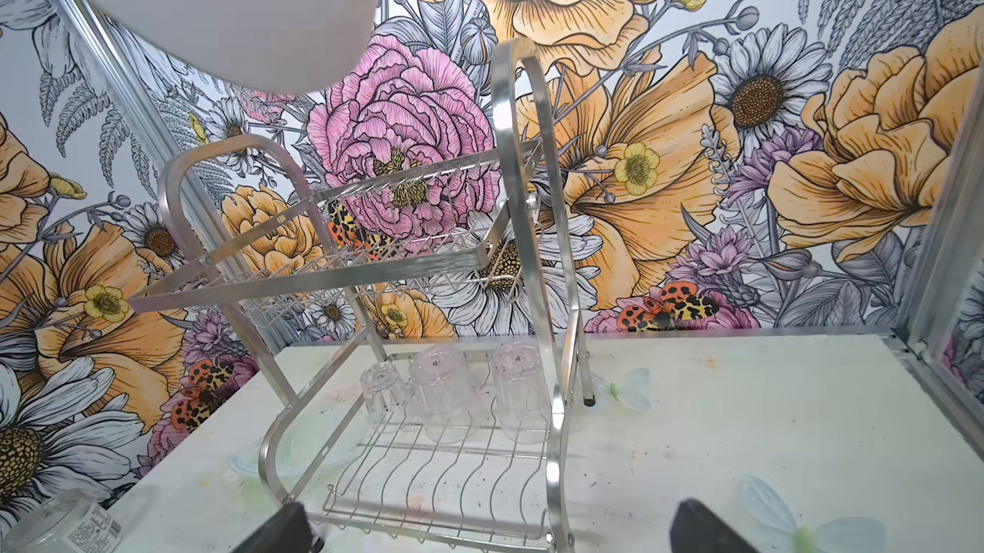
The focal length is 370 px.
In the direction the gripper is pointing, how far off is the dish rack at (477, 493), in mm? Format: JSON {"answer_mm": 252}
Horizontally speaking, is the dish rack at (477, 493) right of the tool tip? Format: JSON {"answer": false}
